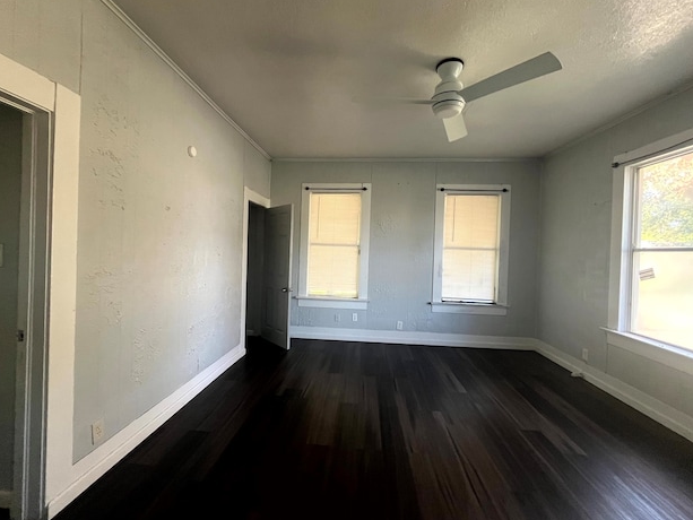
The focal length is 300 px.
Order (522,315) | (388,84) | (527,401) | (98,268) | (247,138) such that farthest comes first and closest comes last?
(522,315), (247,138), (527,401), (388,84), (98,268)

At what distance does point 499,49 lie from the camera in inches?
74.8

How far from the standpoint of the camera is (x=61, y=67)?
139 cm

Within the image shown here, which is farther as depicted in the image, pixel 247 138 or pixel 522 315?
pixel 522 315

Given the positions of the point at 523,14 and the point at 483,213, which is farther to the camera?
the point at 483,213

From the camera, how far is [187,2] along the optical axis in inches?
62.9

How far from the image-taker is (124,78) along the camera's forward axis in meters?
1.76

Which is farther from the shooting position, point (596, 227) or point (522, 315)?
point (522, 315)

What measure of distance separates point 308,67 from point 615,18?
184cm

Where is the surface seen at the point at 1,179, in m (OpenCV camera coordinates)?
(-1.64, -0.39, 1.38)

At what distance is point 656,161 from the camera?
263 centimetres

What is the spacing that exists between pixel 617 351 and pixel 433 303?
199 cm

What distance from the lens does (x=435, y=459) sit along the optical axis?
1.94 m

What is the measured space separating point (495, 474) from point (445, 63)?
2.65 m

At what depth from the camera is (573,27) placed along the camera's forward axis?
1.72 metres

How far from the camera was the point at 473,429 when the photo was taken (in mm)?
2292

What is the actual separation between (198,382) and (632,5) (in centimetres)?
395

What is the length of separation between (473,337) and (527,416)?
1895 millimetres

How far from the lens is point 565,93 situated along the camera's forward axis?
96.6 inches

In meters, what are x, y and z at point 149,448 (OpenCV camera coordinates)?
(-1.29, 1.23, 1.94)

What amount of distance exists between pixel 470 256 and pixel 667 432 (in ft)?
8.31

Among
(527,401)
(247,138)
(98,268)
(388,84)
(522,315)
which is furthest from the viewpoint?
(522,315)

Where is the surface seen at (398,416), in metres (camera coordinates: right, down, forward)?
(0.42, 1.27, 2.43)
